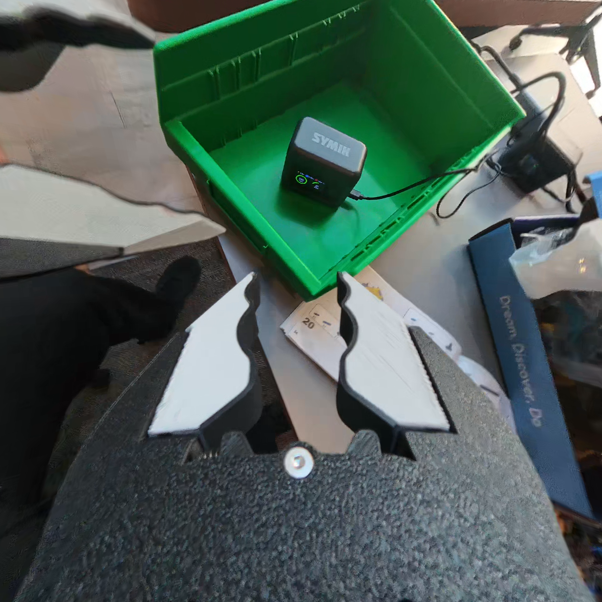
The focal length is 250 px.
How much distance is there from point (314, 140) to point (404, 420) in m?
0.26

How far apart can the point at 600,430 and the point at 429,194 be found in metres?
0.36

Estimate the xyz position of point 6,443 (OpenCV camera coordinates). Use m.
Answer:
(-0.301, 0.146, 0.258)

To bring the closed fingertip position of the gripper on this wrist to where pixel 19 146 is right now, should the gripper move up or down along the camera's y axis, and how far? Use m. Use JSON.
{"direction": "up", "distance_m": 0.506}

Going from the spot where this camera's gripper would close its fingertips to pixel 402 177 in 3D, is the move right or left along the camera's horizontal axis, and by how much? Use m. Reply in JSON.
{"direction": "right", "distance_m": 0.136}

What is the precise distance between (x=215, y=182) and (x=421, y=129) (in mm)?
288

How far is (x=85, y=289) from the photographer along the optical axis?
1.314 ft

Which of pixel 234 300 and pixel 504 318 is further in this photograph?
pixel 504 318

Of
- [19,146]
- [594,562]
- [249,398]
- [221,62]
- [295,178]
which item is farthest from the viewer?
[19,146]

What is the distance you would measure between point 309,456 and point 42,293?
441 mm

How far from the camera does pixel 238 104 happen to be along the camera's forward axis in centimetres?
25.5

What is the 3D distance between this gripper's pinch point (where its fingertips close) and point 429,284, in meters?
0.23

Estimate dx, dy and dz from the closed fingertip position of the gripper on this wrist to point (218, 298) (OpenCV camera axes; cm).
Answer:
(-29.7, 0.4, 75.8)

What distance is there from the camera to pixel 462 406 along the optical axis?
0.07 metres

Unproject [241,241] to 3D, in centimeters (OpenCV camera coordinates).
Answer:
(-6.3, -6.4, 27.0)

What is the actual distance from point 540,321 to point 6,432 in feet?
1.94

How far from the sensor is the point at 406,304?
0.29 meters

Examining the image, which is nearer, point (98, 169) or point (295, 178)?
point (295, 178)

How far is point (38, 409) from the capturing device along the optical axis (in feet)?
0.97

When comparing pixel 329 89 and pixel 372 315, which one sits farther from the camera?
pixel 329 89

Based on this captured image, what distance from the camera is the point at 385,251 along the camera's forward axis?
0.31 meters

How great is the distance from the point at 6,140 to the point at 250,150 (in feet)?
3.73

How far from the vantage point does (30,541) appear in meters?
0.25

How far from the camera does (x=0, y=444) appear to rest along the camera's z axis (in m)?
0.25

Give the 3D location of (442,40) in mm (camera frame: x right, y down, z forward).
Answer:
(153, -282, 273)

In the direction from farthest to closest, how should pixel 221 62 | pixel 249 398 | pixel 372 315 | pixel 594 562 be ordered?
pixel 594 562 → pixel 221 62 → pixel 372 315 → pixel 249 398

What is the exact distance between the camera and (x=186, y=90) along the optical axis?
0.682ft
